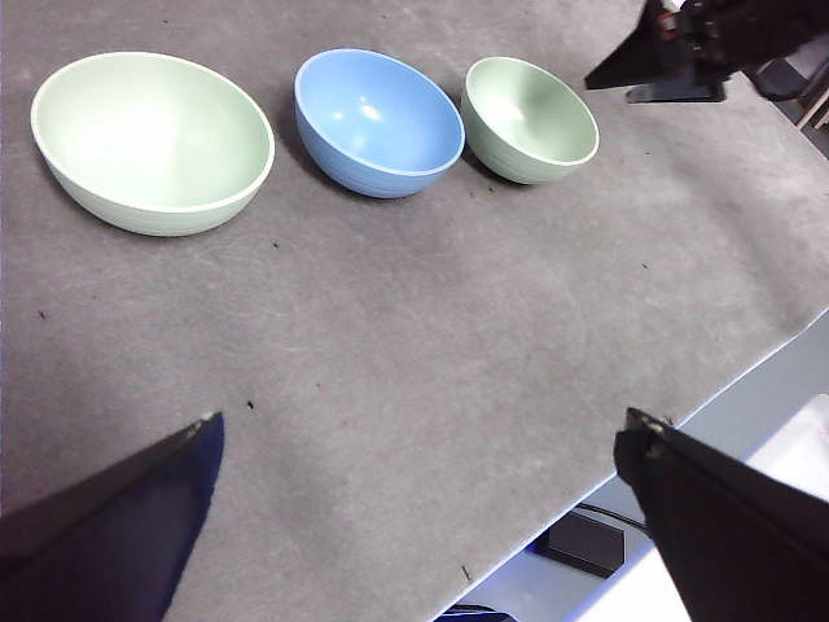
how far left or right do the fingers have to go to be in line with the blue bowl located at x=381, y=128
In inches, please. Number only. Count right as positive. -1.4
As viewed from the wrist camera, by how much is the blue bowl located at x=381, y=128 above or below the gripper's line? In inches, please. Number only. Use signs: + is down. -1.6
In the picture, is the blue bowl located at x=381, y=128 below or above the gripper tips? above
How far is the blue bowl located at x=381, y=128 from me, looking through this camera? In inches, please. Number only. 19.9
